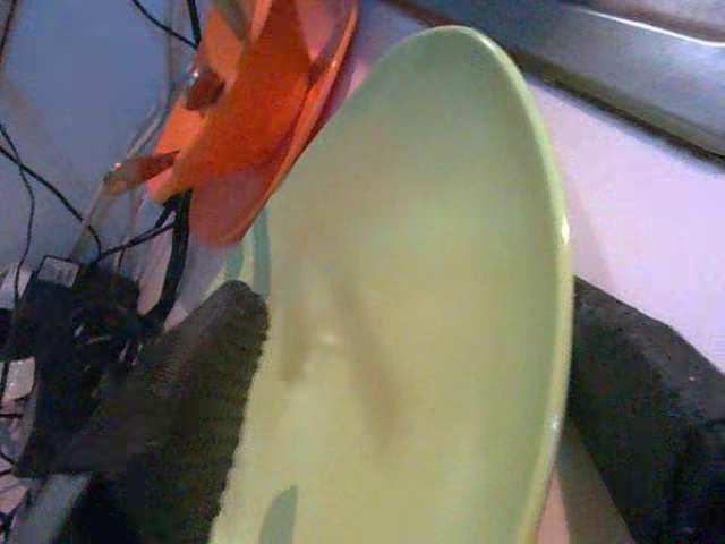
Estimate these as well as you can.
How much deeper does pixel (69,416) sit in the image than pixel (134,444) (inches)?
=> 11.7
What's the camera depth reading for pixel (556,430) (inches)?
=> 2.8
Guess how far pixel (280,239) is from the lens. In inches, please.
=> 8.5
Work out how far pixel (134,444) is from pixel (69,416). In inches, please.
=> 14.6
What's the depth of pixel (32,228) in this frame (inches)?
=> 20.5
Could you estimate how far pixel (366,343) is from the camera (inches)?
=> 5.7
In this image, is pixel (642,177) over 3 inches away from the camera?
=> yes
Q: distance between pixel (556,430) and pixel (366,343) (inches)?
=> 3.1
